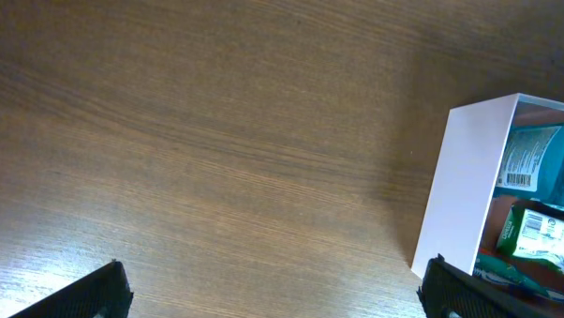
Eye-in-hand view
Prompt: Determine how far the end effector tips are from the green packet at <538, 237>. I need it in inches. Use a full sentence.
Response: The green packet at <538, 237> lies roughly 14.2 inches from the fingertips.

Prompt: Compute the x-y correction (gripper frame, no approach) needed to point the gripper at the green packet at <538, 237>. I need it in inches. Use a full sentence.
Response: Aligning the claw with the green packet at <538, 237> in the gripper frame takes 10.9 inches right and 5.3 inches down.

